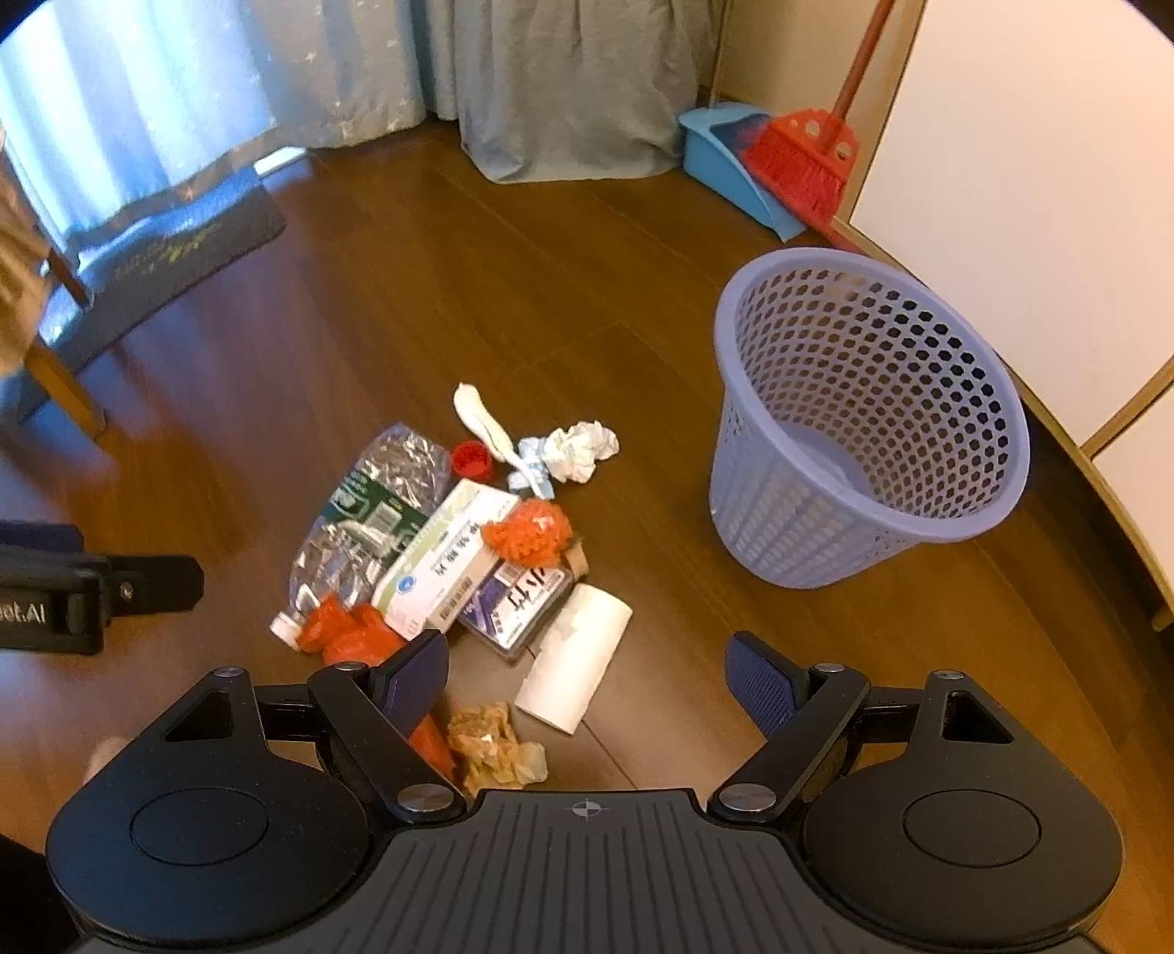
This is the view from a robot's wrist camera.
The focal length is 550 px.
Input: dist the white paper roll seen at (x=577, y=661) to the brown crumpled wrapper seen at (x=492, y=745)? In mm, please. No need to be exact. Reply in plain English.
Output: The estimated distance from the brown crumpled wrapper to the white paper roll is 86 millimeters.
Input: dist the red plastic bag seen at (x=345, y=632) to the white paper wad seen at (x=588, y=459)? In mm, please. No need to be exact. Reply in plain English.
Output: The estimated distance from the white paper wad to the red plastic bag is 242 millimeters.
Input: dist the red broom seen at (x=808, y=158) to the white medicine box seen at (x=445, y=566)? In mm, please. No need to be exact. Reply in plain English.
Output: The estimated distance from the white medicine box to the red broom is 735 millimeters.
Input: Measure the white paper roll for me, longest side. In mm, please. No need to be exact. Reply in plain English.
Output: Tip to tip, the white paper roll measures about 108 millimeters.
